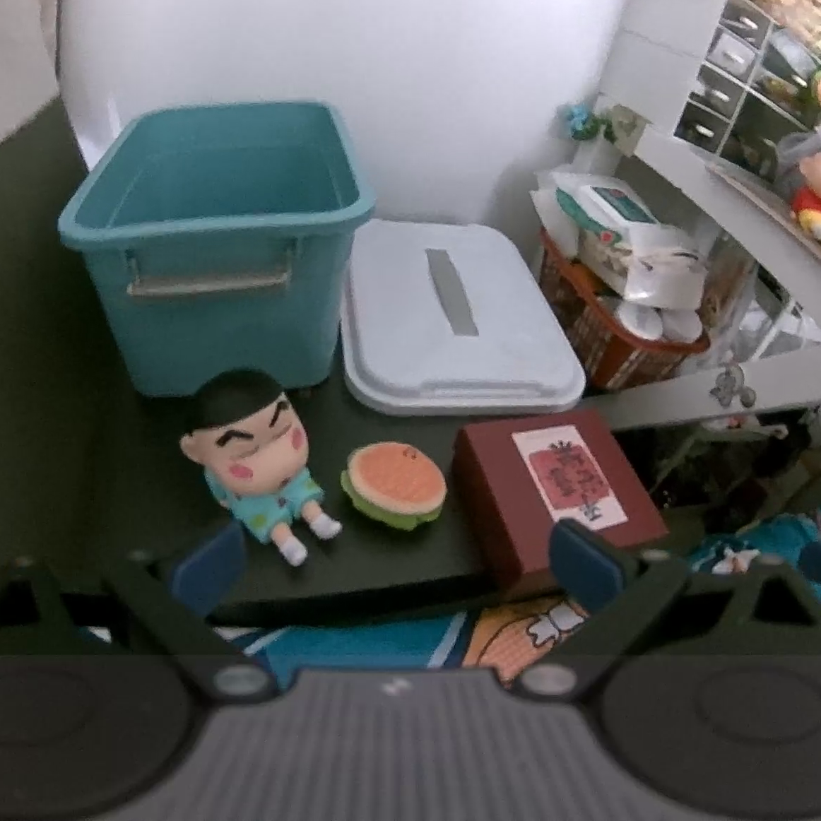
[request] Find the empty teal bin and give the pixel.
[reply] column 215, row 235
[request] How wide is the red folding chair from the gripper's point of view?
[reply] not found
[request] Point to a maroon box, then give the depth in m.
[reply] column 555, row 489, 0.305 m
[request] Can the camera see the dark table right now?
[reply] yep
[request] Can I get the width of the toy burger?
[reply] ~0.064 m
